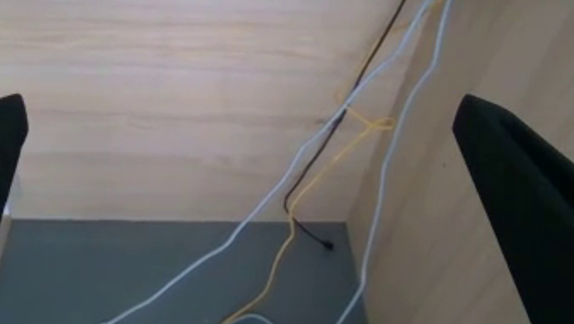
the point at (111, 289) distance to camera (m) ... 1.087
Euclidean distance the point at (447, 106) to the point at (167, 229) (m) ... 0.617
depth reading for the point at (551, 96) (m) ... 0.656
